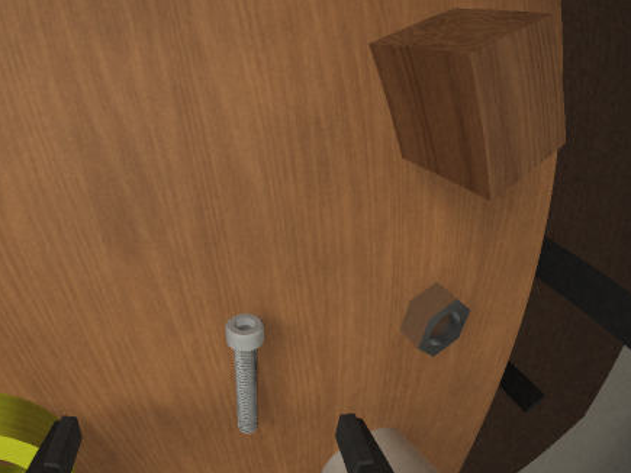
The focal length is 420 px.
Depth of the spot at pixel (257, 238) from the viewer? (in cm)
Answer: Roughly 12.4 centimeters from the viewpoint.
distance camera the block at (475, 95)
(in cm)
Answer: I'd say 9.0 centimeters.
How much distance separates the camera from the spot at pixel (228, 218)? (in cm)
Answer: About 11.7 centimeters from the camera.
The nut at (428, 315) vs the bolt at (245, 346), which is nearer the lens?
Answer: The closer one is the bolt.
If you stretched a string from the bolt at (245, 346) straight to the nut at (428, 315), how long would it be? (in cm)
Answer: It's about 7.6 centimeters.
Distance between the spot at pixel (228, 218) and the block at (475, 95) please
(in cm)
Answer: My estimate is 7.4 centimeters.
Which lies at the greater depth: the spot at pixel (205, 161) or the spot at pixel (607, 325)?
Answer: The spot at pixel (607, 325), it's more distant.
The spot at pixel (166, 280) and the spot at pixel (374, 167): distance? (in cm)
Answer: That's roughly 7.4 centimeters.
